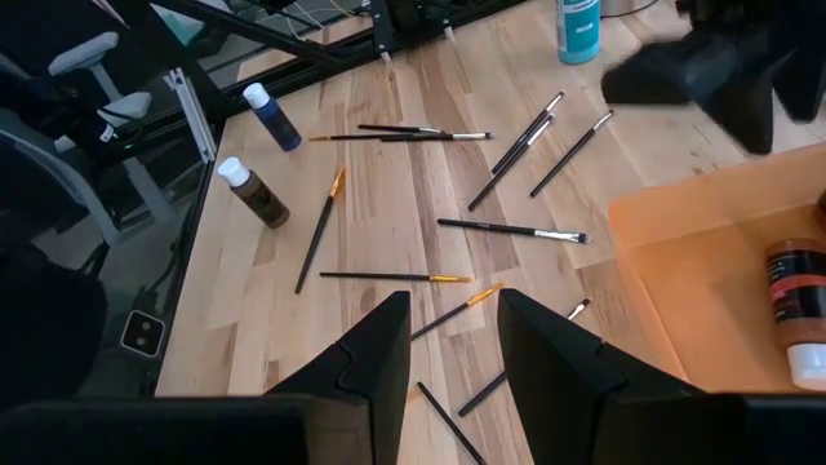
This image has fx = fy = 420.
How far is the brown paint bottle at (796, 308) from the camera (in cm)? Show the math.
Physical span ≈ 10.1 cm
Opposite edges: (796, 239), (796, 384)
Span in pixels = 384 - 239 = 145 px
Depth = focal length * physical span / span in pixels = 420 * 10.1 / 145 = 29.3 cm
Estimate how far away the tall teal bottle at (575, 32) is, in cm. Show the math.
Physical span ≈ 4.7 cm
Opposite edges: (558, 32), (598, 32)
Span in pixels = 598 - 558 = 40 px
Depth = focal length * physical span / span in pixels = 420 * 4.7 / 40 = 49.4 cm
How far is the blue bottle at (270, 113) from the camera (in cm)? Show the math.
Physical span ≈ 10.0 cm
Opposite edges: (249, 86), (295, 147)
Span in pixels = sqrt((295 - 249)^2 + (147 - 86)^2) = 76 px
Depth = focal length * physical span / span in pixels = 420 * 10.0 / 76 = 55.3 cm
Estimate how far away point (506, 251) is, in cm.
40.3
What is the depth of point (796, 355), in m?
0.263
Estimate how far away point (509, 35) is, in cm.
60.8
